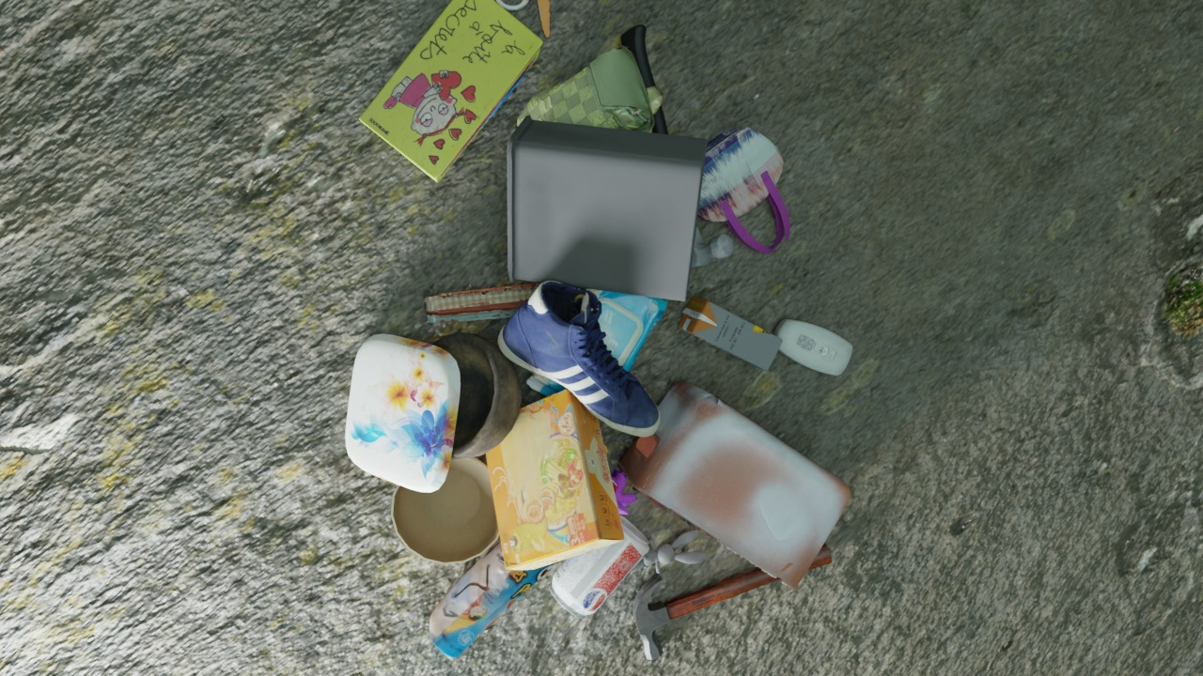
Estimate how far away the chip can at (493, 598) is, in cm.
117.2
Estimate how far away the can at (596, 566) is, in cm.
118.5
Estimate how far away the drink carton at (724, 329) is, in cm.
117.4
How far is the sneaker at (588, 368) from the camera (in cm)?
105.5
